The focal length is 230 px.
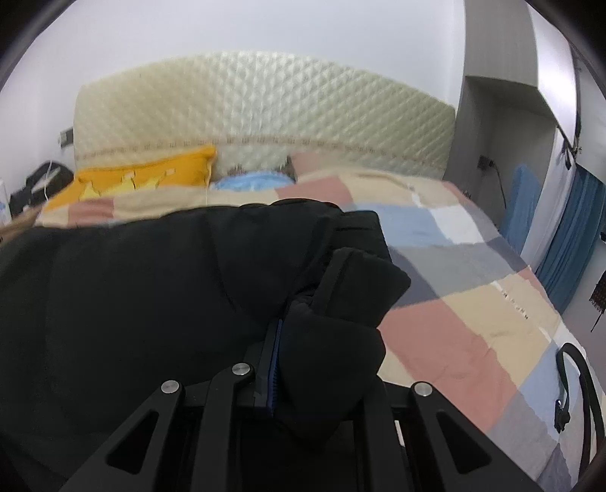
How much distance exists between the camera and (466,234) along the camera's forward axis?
1.931 feet

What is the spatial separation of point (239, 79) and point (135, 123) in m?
0.421

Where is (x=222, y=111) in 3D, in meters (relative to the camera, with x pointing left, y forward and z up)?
(0.276, 0.660, 0.540)

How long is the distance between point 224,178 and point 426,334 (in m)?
0.807

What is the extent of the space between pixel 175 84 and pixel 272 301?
90.4 cm

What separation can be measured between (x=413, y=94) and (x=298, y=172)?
0.651m

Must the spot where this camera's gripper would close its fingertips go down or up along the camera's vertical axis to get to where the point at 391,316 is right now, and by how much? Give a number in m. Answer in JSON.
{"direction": "down", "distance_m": 0.043}

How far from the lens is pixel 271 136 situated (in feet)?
2.459

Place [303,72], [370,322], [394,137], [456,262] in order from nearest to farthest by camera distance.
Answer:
[370,322] → [456,262] → [303,72] → [394,137]

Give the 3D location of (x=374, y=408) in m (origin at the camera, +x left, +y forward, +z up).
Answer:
(-0.022, 0.058, -0.044)

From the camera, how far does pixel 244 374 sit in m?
0.074

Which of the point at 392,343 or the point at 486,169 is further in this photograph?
the point at 486,169

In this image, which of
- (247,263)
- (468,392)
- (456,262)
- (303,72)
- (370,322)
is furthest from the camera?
(303,72)

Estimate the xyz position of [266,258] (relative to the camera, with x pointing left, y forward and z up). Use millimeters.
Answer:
(17, 119, 3)

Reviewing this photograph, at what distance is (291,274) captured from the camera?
0.389 feet

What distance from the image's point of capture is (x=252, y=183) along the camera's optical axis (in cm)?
66.5

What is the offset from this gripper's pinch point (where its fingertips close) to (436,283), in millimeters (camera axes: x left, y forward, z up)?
(-269, 273, -3)

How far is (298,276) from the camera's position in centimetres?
11.9

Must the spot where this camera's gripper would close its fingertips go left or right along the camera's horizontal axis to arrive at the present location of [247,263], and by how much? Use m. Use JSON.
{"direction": "left", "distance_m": 0.027}

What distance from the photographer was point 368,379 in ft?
0.223

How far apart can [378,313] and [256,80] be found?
0.884m

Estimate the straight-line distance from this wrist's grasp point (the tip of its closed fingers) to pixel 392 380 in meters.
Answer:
0.181

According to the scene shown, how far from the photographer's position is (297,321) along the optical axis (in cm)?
7.5

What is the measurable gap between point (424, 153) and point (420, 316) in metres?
0.881

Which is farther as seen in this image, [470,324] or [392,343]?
[470,324]

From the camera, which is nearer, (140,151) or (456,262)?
(456,262)

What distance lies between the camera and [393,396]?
0.067 metres
